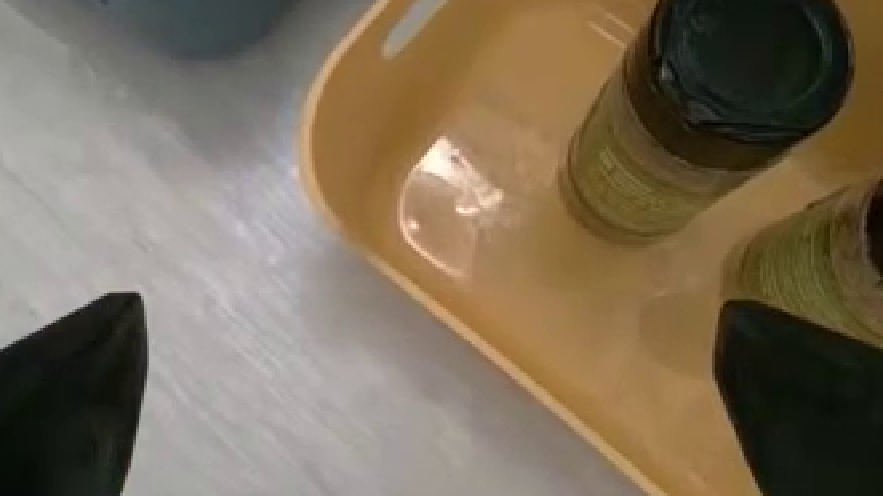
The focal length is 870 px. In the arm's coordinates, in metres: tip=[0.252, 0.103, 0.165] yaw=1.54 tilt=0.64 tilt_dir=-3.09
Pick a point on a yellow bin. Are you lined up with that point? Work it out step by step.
Yellow bin: at (372, 153)
Where the gripper would land, going straight down: (419, 391)
Gap right in the picture ≈ -0.013 m
Gap up in the picture ≈ 0.069 m
Picture right, in the arm's axes = (cos(yaw), sin(yaw)) = (cos(1.54), sin(1.54)) = (0.031, 1.000)
Picture up, in the arm's axes = (-sin(yaw), cos(yaw)) = (-1.000, 0.031)
Move = gap right * picture right + gap up * picture up = -0.013 * (0.031, 1.000) + 0.069 * (-1.000, 0.031) = (-0.069, -0.011) m
Goal = tip + move = (0.252, 0.103) + (-0.069, -0.011) = (0.183, 0.092) m
Distance to move = sqrt((-0.069)^2 + (-0.011)^2) = 0.070 m
Lined up (within 0.02 m)? 0.070 >= 0.02, so no
